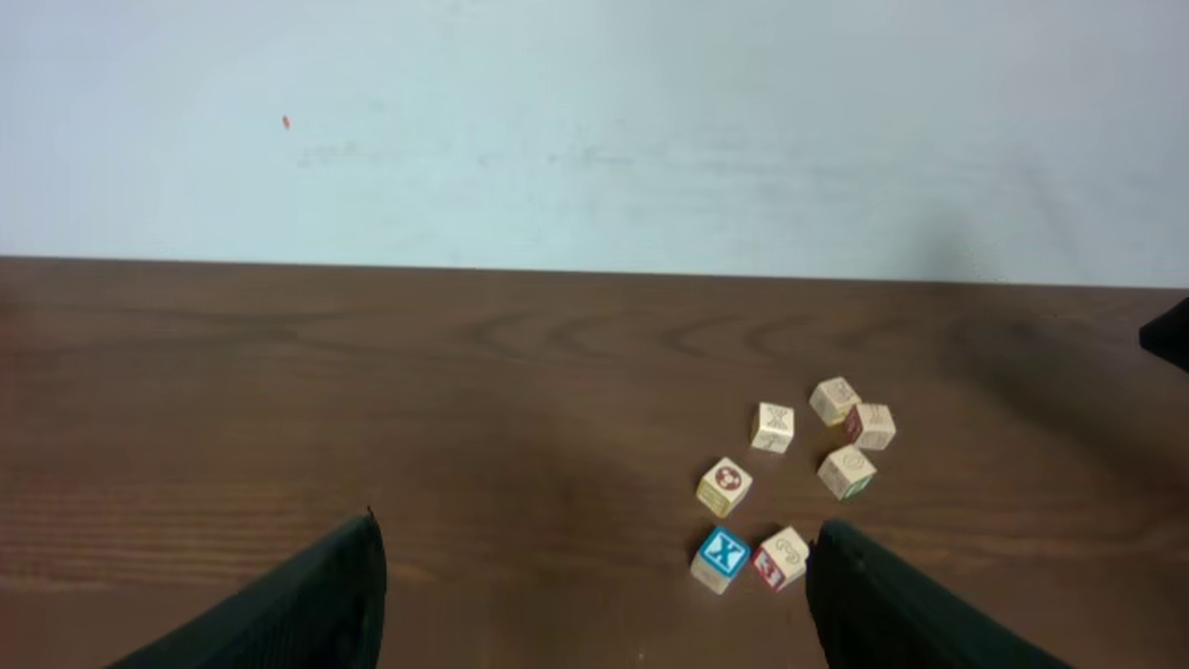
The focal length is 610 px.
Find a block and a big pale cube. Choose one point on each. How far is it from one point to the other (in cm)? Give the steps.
Block: pixel (719, 558), depth ≈ 43.6 cm
Big pale cube: pixel (848, 471), depth ≈ 49.6 cm
Difference across the image ≈ 12.8 cm
Depth difference = 49.6 - 43.6 = 6.0 cm
Total distance = √(difference across the image² + depth difference²) = √(12.8² + 6.0²) = 14.1 cm
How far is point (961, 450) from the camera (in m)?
0.560
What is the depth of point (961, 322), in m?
0.687
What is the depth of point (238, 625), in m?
0.062
